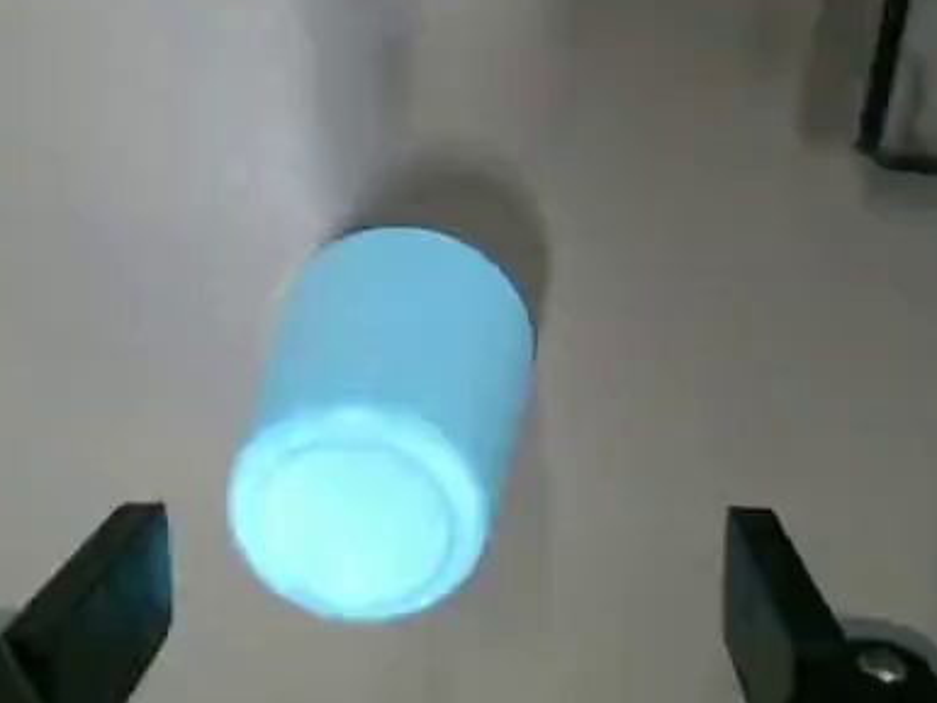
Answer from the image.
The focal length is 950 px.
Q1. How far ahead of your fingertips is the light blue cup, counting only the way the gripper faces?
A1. 2.9 cm.

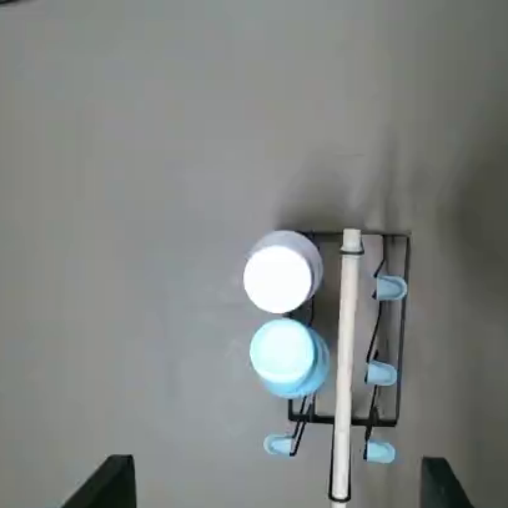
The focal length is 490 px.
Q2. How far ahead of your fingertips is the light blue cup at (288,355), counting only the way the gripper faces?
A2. 26.3 cm.

